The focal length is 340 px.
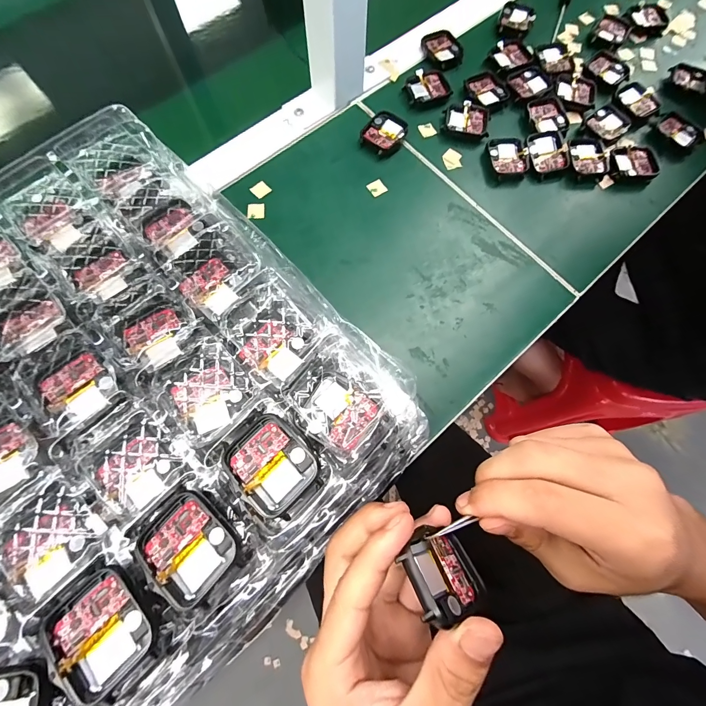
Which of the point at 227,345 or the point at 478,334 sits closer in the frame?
the point at 227,345

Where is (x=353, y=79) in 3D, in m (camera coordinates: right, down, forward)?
(0.001, -0.270, 0.332)

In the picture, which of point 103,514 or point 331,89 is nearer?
point 103,514

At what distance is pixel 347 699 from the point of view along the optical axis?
0.145 m

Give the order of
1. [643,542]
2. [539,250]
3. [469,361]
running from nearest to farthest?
[643,542], [469,361], [539,250]

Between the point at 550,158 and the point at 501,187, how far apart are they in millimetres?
60

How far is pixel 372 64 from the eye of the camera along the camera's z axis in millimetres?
368

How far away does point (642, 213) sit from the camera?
32.4 cm

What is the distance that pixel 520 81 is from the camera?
357 millimetres

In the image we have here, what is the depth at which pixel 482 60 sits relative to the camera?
1.207ft

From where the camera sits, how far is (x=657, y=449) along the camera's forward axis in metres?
1.020

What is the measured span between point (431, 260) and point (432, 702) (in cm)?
28.8

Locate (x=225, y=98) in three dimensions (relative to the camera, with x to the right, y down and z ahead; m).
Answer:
(-0.268, -0.533, 0.703)

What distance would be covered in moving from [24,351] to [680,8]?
738 mm

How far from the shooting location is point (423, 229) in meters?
0.318

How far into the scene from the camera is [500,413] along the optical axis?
921mm

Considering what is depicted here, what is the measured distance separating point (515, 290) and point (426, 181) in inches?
5.48

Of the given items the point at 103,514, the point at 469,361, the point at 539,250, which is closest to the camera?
the point at 103,514

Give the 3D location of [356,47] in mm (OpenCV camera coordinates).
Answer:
(3, -281, 308)

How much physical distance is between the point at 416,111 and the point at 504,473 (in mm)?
361

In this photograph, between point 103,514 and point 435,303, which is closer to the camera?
point 103,514

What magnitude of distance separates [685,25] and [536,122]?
249 millimetres

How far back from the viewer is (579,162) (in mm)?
330
